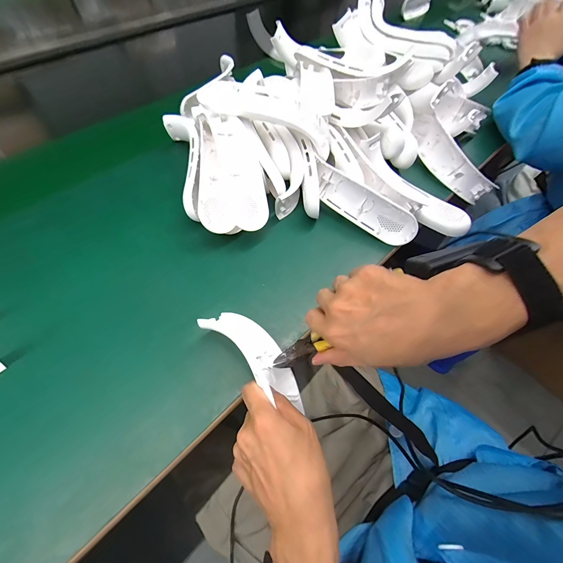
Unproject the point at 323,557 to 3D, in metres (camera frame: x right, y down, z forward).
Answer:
(0.030, 0.197, 0.200)

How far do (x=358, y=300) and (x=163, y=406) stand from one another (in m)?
0.223

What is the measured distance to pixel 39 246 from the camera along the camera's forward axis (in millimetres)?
377

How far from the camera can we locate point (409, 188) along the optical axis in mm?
444

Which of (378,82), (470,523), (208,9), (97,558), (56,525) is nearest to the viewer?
(56,525)

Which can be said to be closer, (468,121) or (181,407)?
(181,407)

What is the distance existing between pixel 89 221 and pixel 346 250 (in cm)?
37.4

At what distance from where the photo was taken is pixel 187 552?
0.827m

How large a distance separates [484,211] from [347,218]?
0.511m

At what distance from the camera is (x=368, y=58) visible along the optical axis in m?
0.502

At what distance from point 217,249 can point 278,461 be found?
24.8 cm

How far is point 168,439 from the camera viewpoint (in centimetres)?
26.8

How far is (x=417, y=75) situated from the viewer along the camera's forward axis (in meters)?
0.458

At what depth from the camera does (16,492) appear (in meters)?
0.242

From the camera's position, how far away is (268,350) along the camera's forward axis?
0.988 ft

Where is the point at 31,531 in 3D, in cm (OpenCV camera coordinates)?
(-20.7, 20.7, 23.2)

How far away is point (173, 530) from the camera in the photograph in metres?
0.847

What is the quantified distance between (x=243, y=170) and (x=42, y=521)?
0.402 meters

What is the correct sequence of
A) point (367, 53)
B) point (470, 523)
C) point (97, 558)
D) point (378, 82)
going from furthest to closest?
point (97, 558)
point (367, 53)
point (378, 82)
point (470, 523)

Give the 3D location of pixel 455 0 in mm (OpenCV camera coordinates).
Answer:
(612, -990, 987)

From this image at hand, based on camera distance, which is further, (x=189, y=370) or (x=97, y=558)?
(x=97, y=558)

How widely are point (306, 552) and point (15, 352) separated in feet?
1.106

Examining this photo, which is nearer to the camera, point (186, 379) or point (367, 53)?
point (186, 379)
